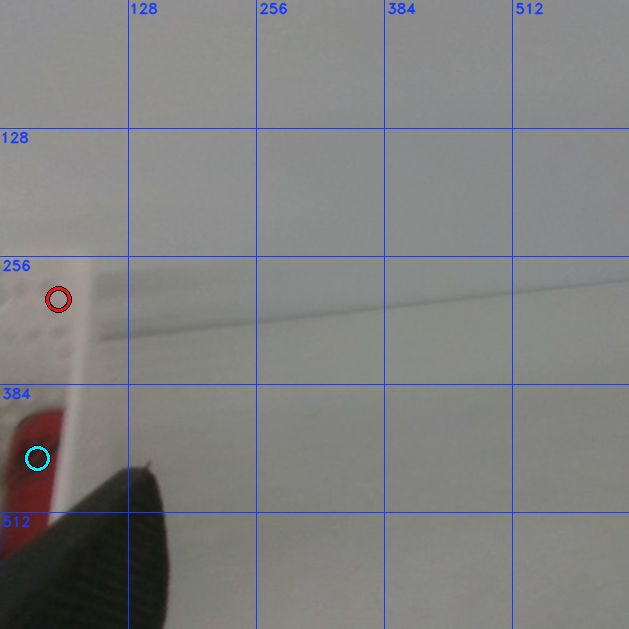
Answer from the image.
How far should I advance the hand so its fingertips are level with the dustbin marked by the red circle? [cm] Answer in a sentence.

The approach depth from the fingertips to the dustbin marked by the red circle is about 34.1 centimeters.

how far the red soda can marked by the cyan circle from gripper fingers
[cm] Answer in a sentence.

The Euclidean distance from the gripper fingertips to the red soda can marked by the cyan circle is 40.5 centimeters.

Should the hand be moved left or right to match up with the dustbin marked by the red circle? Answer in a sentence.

To center on the dustbin marked by the red circle, the arm must translate left.

